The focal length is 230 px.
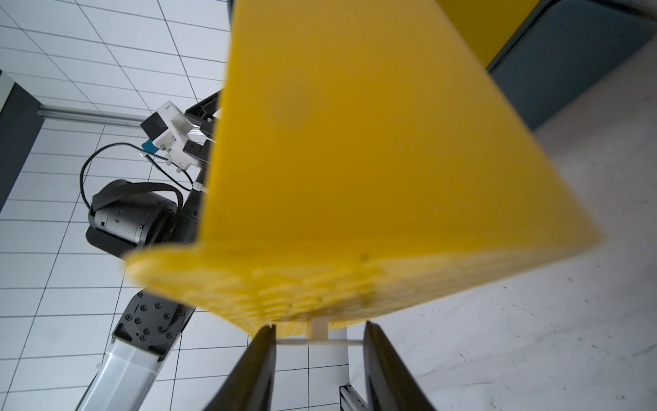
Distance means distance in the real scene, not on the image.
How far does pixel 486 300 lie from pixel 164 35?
74.0cm

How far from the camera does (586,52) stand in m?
0.135

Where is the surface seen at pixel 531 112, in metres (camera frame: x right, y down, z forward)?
(0.157, -0.065, 0.170)

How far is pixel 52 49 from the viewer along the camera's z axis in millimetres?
549

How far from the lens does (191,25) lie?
1.637ft

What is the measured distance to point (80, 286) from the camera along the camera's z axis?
0.600 m

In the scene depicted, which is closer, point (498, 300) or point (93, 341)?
point (498, 300)

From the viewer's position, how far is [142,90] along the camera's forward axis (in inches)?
25.85

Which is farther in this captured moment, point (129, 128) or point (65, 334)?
point (129, 128)

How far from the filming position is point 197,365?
0.580m

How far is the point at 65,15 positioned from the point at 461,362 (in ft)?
2.956

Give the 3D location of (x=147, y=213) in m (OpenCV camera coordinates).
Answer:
(-0.185, 0.008, 0.246)

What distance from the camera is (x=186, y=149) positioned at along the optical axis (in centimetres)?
24.6

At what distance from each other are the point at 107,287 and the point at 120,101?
506 millimetres

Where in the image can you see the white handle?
(317, 333)

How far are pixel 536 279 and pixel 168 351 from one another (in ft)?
1.205

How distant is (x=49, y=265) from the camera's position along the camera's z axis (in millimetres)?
602

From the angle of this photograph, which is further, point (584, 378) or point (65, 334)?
point (65, 334)
